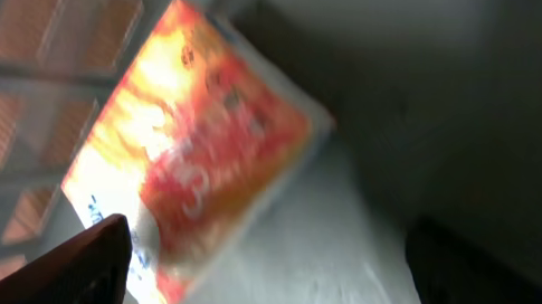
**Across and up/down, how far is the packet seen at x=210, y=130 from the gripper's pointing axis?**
The gripper should go 1.4 cm left and 2.7 cm up.

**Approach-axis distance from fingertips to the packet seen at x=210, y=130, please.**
Approx. 0.8 cm.

